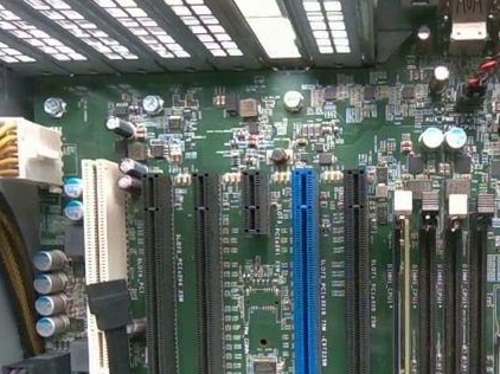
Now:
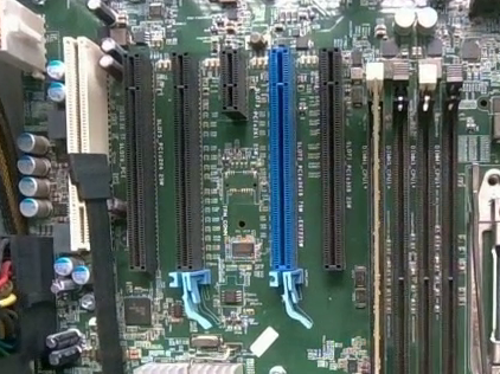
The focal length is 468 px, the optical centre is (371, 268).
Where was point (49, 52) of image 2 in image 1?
[66, 165]
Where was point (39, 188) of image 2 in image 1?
[56, 306]
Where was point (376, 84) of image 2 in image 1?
[404, 212]
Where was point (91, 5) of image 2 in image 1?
[110, 124]
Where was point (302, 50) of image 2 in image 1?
[326, 165]
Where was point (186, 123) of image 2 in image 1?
[207, 245]
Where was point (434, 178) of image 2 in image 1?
[461, 297]
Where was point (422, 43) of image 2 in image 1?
[450, 159]
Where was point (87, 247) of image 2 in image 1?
[106, 373]
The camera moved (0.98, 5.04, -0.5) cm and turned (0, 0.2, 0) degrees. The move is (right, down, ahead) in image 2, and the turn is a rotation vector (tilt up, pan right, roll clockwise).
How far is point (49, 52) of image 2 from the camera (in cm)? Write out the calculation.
Match in image 1: (66, 165)
Lens distortion: too large to triangulate
Depth ≈ 20.0 cm
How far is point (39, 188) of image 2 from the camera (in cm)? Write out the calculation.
Match in image 1: (56, 306)
Lens distortion: too large to triangulate
Depth ≈ 19.8 cm
